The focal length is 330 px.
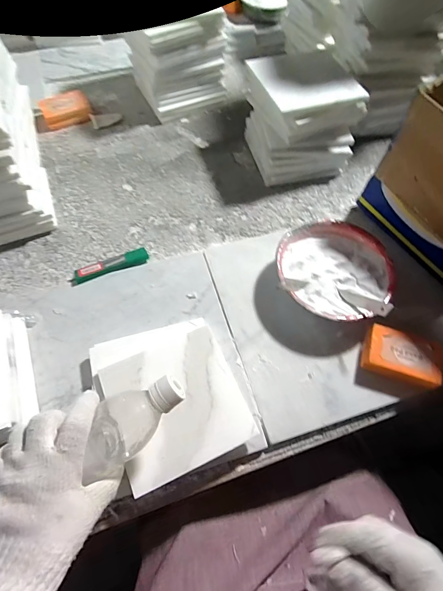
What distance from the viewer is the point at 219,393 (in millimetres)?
406

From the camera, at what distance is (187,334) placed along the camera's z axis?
44.3 cm

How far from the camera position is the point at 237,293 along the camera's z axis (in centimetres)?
50.6

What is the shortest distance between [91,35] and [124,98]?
218 millimetres

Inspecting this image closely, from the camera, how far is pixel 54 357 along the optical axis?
1.485ft

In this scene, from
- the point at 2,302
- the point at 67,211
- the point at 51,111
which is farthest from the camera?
the point at 51,111

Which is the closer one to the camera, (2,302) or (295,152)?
(2,302)

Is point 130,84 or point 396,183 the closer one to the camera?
point 396,183

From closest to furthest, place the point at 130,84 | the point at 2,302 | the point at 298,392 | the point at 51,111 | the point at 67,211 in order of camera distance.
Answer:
the point at 298,392 → the point at 2,302 → the point at 67,211 → the point at 51,111 → the point at 130,84

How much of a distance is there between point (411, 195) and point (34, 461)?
0.56m

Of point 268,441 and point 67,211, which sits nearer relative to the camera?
point 268,441

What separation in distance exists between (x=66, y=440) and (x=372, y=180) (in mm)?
554

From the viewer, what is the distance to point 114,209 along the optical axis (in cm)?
59.1

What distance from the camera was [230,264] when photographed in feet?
1.74

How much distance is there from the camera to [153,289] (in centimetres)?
50.7

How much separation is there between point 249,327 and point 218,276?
0.313ft

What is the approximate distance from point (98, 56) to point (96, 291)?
627mm

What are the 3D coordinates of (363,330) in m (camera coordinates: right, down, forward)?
(0.203, 0.050, 0.471)

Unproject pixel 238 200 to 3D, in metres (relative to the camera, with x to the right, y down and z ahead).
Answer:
(0.032, -0.174, 0.606)

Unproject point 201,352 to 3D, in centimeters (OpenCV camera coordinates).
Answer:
(-2.6, 7.4, 43.2)

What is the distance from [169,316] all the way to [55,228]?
0.27 meters

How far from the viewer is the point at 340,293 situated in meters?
0.47

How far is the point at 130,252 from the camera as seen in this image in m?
0.53
